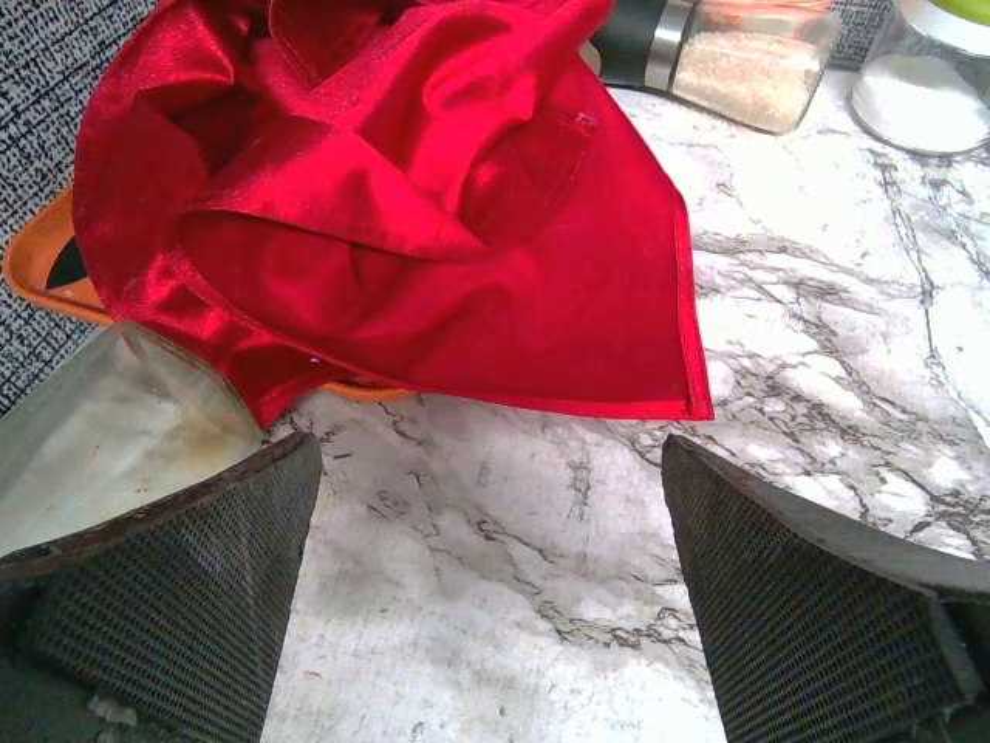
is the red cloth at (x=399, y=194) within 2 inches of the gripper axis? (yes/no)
Yes
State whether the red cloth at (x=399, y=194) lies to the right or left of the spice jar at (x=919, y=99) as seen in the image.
Left
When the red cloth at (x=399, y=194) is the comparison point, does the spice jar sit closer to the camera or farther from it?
Farther
